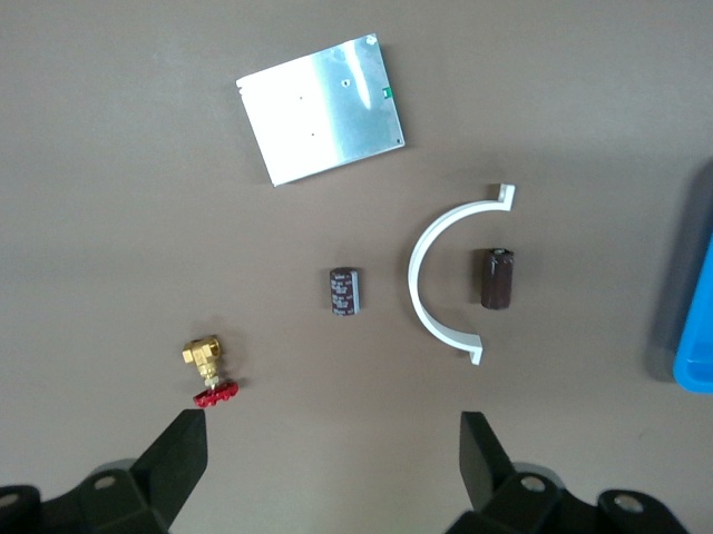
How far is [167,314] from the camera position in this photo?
0.49 meters

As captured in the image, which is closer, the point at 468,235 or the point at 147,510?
the point at 147,510

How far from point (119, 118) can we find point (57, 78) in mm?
66

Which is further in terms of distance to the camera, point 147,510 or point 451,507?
point 451,507

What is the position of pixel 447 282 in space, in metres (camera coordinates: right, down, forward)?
(0.097, 0.011, 0.479)

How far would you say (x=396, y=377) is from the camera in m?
0.52

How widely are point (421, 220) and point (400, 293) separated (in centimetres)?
8.5

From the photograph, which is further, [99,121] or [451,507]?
[451,507]

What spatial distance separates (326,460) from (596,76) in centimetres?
53.0

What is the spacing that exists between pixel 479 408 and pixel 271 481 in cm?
28.8

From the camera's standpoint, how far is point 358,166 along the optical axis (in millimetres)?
441

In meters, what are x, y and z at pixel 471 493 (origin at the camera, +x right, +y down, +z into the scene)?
(0.035, 0.070, 0.135)

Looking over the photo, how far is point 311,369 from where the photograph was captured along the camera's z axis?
0.52m

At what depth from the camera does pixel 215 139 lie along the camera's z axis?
0.43m

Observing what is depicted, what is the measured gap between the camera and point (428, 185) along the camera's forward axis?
44.7 centimetres

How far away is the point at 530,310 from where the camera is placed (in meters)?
0.49

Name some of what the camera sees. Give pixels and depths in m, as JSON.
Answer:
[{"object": "brass valve", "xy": [203, 362], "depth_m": 0.487}]

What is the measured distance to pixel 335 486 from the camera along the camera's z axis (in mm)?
569
